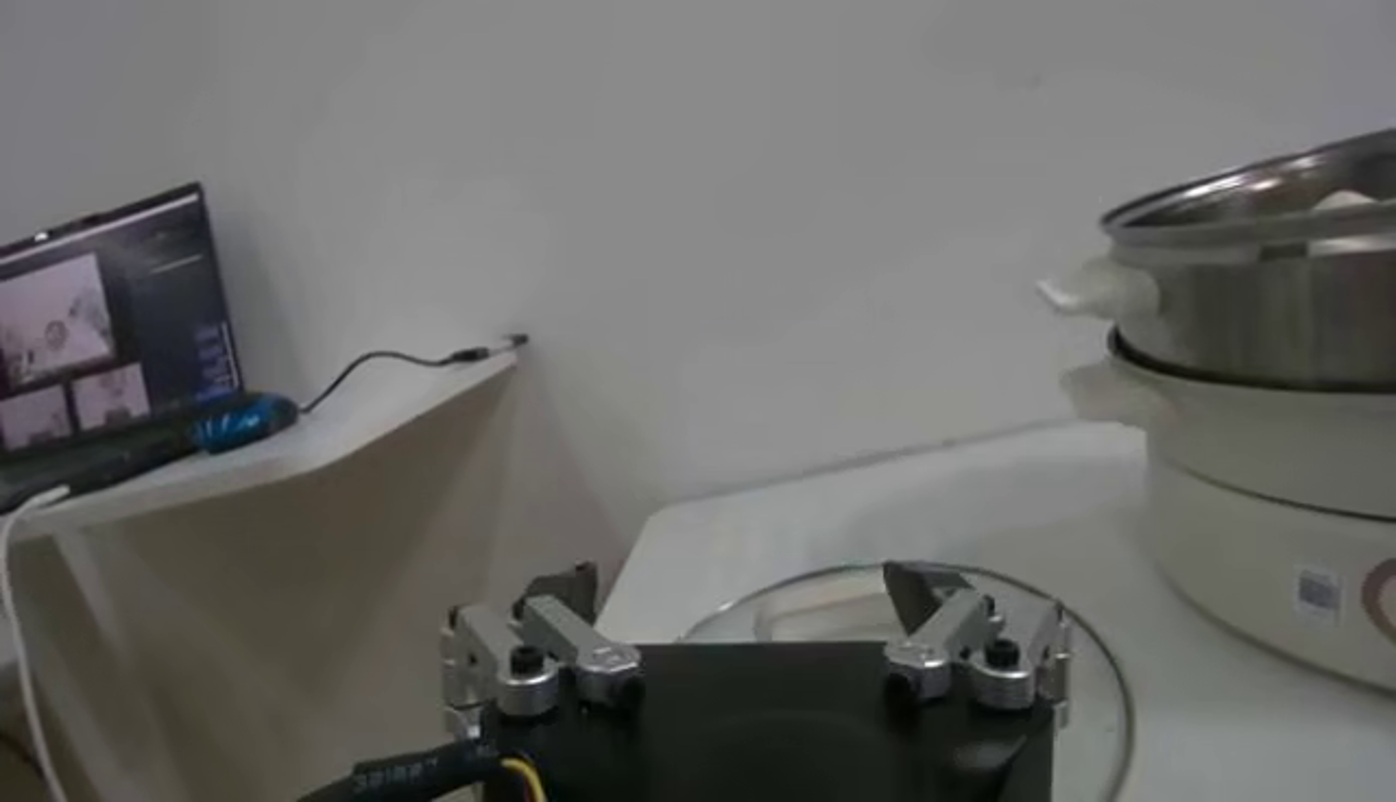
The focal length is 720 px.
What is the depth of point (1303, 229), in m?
0.27
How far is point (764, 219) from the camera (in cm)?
70.2
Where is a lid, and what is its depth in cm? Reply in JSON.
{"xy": [832, 604], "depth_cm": 41.2}
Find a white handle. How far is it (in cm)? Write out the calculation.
Location: (1106, 290)
Edges: (1039, 288), (1157, 288)
Size in the image = 1157 - 1039 = 118 px
Real size ≈ 5.9 cm
Depth = focal length × real size / size in the image = 720 × 5.9 / 118 = 36.0 cm
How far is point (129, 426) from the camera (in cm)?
79.3
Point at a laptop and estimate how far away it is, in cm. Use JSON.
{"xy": [118, 354], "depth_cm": 79.1}
